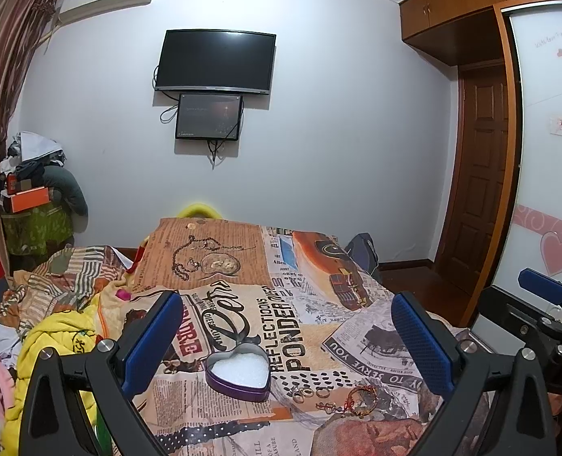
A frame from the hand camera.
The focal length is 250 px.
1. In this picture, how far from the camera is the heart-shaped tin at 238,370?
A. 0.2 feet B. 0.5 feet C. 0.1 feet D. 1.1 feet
D
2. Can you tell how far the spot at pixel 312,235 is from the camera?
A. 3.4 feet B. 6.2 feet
A
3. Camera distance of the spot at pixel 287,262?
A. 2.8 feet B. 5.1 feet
A
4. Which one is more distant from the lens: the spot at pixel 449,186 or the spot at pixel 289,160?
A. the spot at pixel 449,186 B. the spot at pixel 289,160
A
